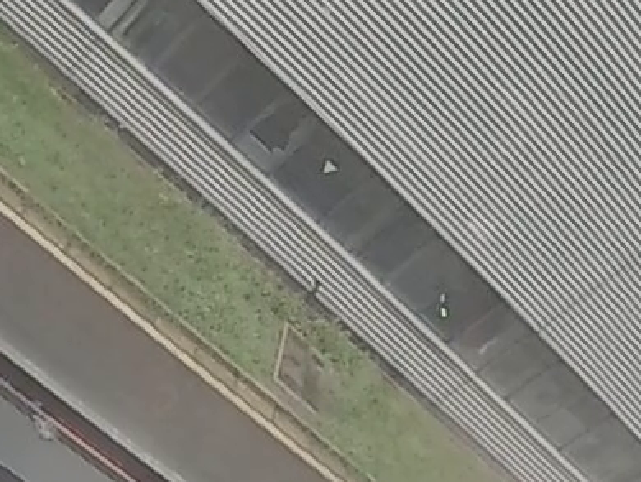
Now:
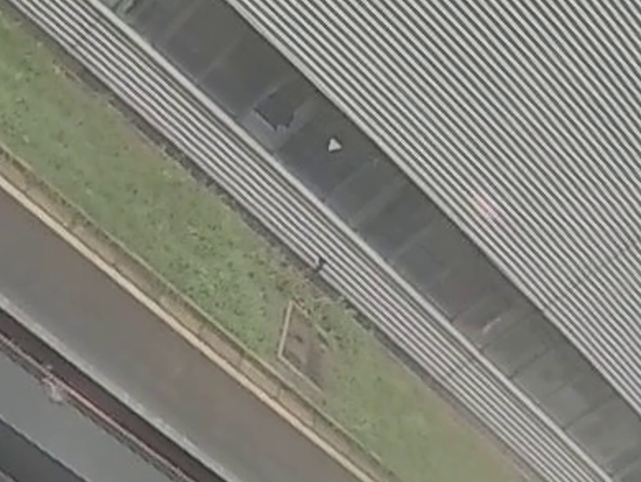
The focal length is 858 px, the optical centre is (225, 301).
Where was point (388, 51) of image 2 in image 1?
[383, 77]
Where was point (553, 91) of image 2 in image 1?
[548, 116]
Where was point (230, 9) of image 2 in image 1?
[224, 34]
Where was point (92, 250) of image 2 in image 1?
[86, 277]
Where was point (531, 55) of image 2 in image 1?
[526, 80]
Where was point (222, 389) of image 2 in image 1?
[216, 416]
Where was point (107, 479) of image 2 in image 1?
out of view
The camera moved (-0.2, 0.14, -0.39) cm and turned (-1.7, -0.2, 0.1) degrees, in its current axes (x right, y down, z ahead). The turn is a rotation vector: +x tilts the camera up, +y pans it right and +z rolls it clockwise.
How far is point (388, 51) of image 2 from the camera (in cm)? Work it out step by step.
Same point in image 1: (383, 77)
Lens distortion: too large to triangulate
Depth by eye ~ 51.4 cm
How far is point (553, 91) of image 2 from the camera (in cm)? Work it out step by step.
Same point in image 1: (548, 116)
Lens distortion: too large to triangulate
Depth by eye ~ 51.2 cm
